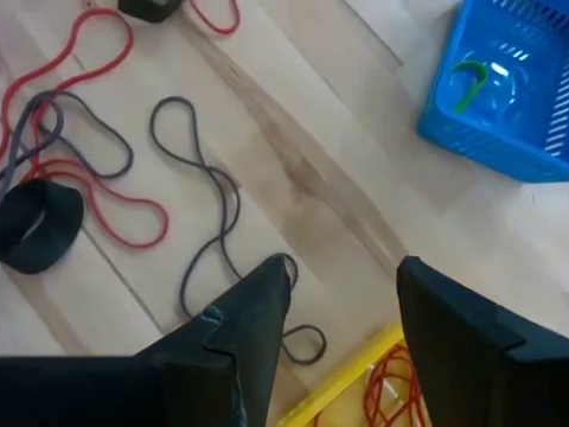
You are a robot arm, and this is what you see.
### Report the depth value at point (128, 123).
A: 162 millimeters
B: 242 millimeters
B

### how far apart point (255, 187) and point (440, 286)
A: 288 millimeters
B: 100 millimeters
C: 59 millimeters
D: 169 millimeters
D

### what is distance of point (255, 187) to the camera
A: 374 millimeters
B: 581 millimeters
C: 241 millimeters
C

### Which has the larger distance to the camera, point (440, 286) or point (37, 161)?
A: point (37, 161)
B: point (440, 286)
A

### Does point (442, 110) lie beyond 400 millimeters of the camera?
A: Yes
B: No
B

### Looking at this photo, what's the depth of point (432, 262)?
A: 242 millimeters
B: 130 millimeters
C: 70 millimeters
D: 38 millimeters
A

